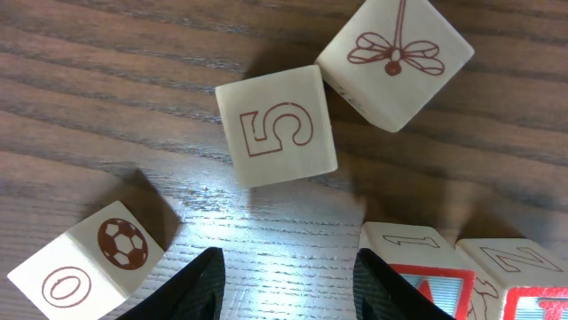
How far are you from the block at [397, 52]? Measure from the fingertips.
approx. 2.8 inches
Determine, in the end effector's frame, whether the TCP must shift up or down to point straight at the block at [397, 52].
up
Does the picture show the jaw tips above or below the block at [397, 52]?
below
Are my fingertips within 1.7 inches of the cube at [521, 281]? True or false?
false
